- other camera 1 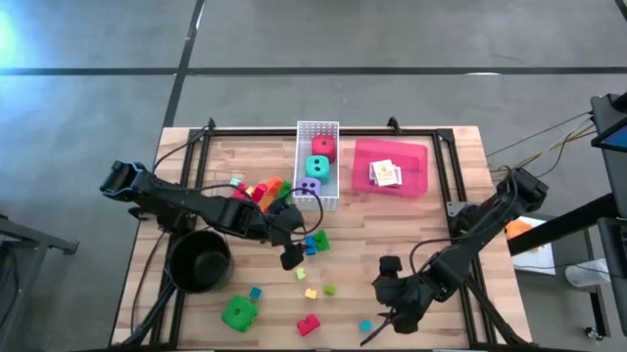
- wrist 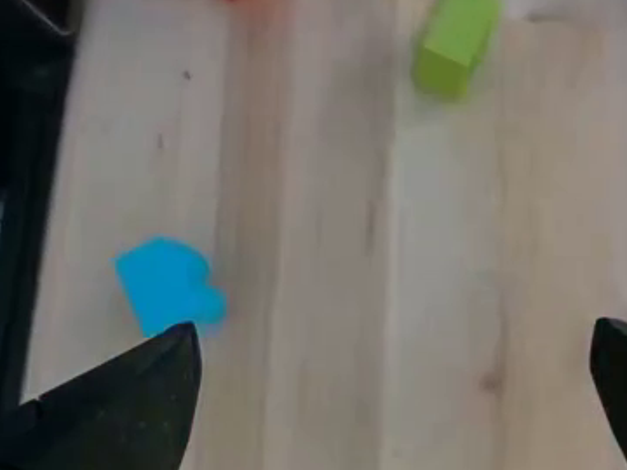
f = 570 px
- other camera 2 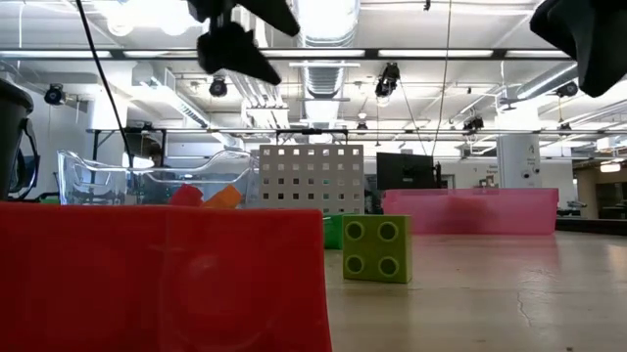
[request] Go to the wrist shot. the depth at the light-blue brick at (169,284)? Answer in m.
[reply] Approximately 0.201 m
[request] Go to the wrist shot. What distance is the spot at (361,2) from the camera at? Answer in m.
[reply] Approximately 0.251 m
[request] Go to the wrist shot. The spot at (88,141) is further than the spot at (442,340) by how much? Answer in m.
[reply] Approximately 0.035 m
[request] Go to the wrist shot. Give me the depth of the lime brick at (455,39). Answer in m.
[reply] Approximately 0.208 m
